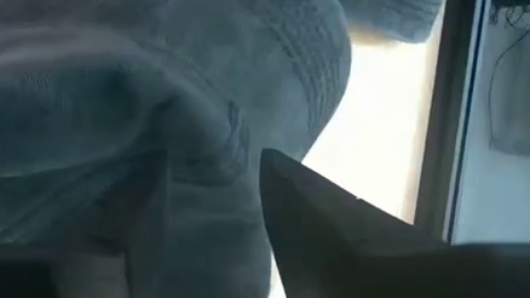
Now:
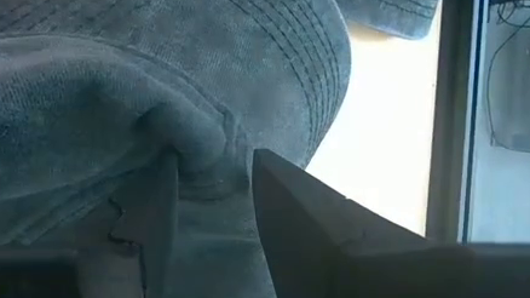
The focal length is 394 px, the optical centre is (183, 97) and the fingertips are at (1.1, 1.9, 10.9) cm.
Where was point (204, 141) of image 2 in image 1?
[210, 131]
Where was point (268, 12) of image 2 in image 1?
[275, 13]
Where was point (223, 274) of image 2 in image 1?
[220, 249]
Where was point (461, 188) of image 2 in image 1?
[450, 185]
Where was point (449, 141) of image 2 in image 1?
[442, 141]
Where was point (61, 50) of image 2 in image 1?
[87, 41]
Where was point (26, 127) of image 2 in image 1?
[56, 110]
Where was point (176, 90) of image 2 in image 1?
[188, 83]
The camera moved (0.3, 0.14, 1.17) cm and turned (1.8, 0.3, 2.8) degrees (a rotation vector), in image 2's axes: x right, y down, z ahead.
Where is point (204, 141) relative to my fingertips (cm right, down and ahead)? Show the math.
In image 1: (210, 131)
Lens distortion: small
Corrected for the turn = (210, 131) rotated by (-1.8, -0.3, -2.8) degrees = (210, 142)
Parallax in x = 210 - 204 = 6 px, too small to triangulate
Depth ~ 10.8 cm
Right of the camera = (x - centre x) * depth / focal length = (204 - 183) * 10.8 / 394 = 0.6 cm
Down from the camera = (y - centre y) * depth / focal length = (141 - 97) * 10.8 / 394 = 1.2 cm
From the fingertips = (right, down, depth) - fingertips = (0.6, 1.2, 10.8) - (1.1, 1.9, 10.9) = (-0.5, -0.7, -0.1) cm
Would closing now pinch that exact spot? yes
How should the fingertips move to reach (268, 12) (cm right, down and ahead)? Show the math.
In image 1: (275, 13)
Lens distortion: small
Corrected for the turn = (275, 13) rotated by (-1.8, -0.3, -2.8) degrees = (268, 22)
Parallax in y = 22 - 12 = 10 px
Pixels from centre = 22 - 97 = -75 px
Depth = (focal length * move down - pixels from centre * move ahead) / parallax = (394 * 0.14 - (-75) * 1.17) / 10 = (55.16 - (-87.75)) / 10 = 142.91 / 10 = 14.3 cm
Right of the camera = (x - centre x) * depth / focal length = (268 - 183) * 14.3 / 394 = 3.1 cm
Down from the camera = (y - centre y) * depth / focal length = (12 - 97) * 14.3 / 394 = -3.1 cm
From the fingertips = (right, down, depth) - fingertips = (3.1, -3.1, 14.3) - (1.1, 1.9, 10.9) = (2.0, -5.0, 3.4) cm
Would closing now pinch that exact spot? no
